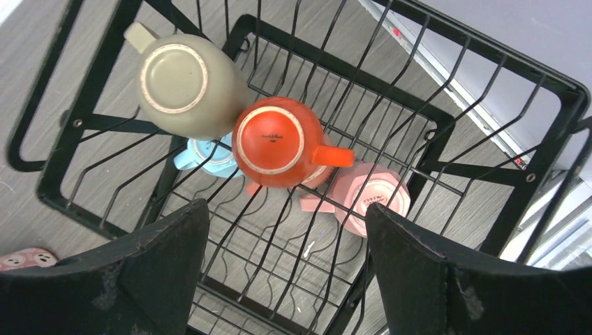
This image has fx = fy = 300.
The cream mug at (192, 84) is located 90 mm from the end effector's fingertips.
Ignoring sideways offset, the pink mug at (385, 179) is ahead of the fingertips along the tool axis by 92 mm.
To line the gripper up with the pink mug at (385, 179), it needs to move 90 mm right.
